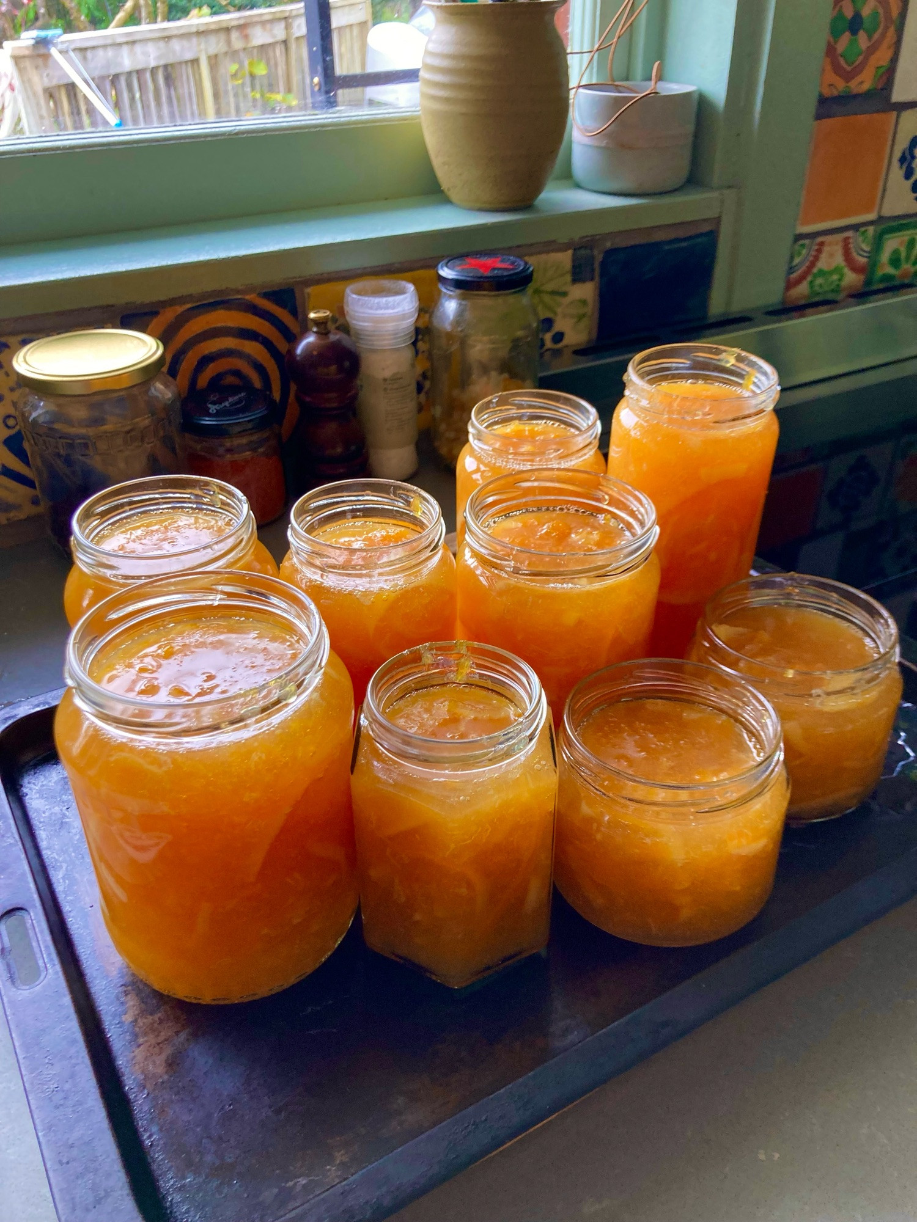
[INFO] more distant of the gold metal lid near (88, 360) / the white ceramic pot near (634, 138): The white ceramic pot
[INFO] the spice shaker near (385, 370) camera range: 76 cm
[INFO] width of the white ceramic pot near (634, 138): 8 cm
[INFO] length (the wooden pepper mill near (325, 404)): 10 cm
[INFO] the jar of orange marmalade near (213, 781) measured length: 14 cm
